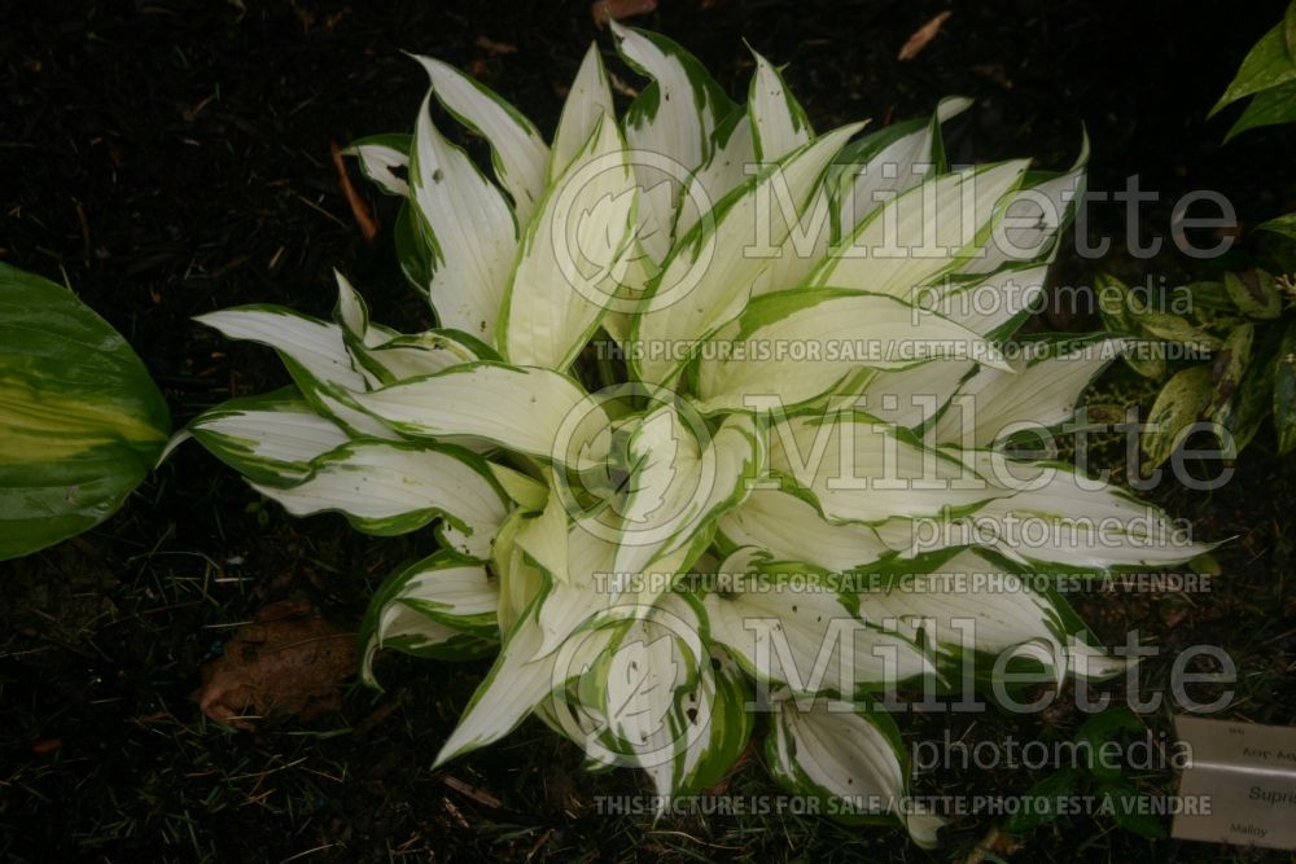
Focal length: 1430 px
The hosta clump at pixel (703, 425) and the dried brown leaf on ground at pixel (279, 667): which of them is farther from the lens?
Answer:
Of the pair the hosta clump at pixel (703, 425) and the dried brown leaf on ground at pixel (279, 667), the one farther out is the dried brown leaf on ground.
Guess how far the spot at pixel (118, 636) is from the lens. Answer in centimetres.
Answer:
As far as I can tell, the spot at pixel (118, 636) is 76.5 cm from the camera.
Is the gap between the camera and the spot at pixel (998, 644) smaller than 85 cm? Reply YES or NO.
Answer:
YES
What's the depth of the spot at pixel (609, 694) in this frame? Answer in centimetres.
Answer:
The estimated depth of the spot at pixel (609, 694) from the camera is 60.0 cm.
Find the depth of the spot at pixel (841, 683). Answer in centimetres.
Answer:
The depth at the spot at pixel (841, 683) is 62.0 cm.
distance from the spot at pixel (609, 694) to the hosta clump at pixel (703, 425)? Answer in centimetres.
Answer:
The Euclidean distance from the spot at pixel (609, 694) to the hosta clump at pixel (703, 425) measures 11.9 cm.
